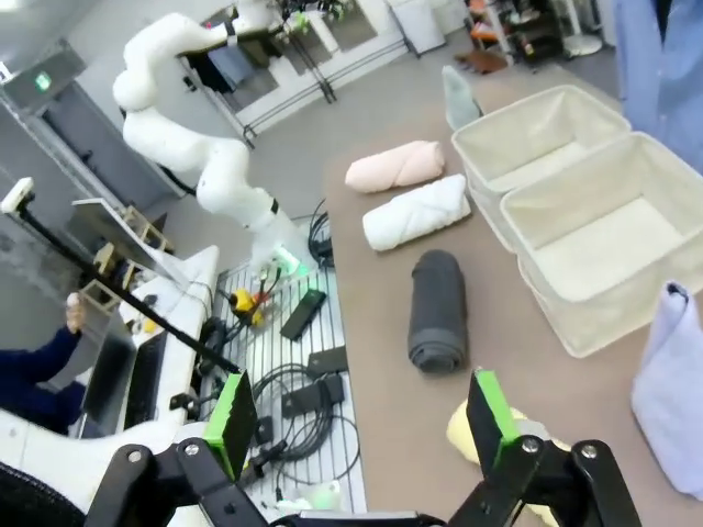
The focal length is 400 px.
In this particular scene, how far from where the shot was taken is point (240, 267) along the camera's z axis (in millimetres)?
1307

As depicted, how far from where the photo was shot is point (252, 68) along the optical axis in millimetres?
3834

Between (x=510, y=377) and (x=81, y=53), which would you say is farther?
(x=81, y=53)

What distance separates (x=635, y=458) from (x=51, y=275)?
3558 millimetres

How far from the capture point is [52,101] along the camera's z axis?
3.103m

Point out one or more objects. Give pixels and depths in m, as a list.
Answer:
- periwinkle-blue cone [672, 384]: 0.301 m
- dark grey roll [438, 311]: 0.562 m

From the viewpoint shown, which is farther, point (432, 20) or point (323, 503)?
point (432, 20)

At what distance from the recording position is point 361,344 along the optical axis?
0.689 m

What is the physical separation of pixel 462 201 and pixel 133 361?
3.550 feet

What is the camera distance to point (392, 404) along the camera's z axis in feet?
1.921

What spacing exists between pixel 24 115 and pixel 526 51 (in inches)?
180.71

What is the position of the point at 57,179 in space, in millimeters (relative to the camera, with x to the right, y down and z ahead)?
(-2994, -941, 3200)

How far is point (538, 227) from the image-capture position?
23.36 inches

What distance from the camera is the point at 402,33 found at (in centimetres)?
369.4

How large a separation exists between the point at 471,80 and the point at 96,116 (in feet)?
13.001

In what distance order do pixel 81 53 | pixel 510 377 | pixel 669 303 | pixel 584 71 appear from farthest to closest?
1. pixel 81 53
2. pixel 584 71
3. pixel 510 377
4. pixel 669 303

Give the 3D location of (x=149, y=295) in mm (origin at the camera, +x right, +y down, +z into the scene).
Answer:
(-761, 90, 1371)

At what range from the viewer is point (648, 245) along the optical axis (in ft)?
1.684
